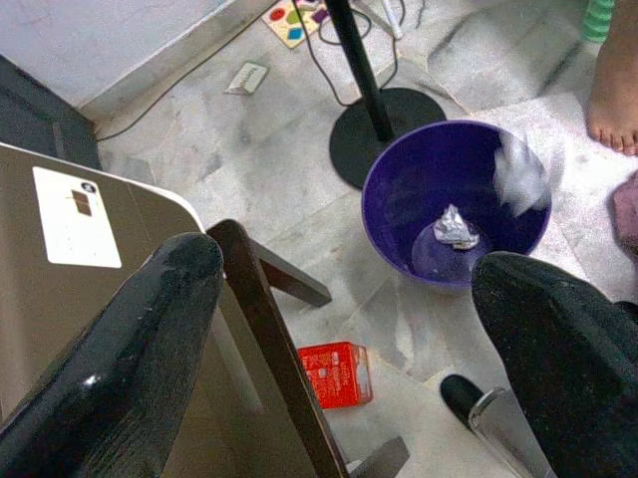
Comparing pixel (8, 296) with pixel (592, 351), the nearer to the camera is pixel (592, 351).
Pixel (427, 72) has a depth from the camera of 1.024 meters.
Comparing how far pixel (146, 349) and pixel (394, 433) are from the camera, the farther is pixel (394, 433).
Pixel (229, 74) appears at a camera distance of 1.228 meters.
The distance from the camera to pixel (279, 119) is 1.114 meters.
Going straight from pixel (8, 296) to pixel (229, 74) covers 1.131 meters.
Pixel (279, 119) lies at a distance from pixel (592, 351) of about 1.119 meters.
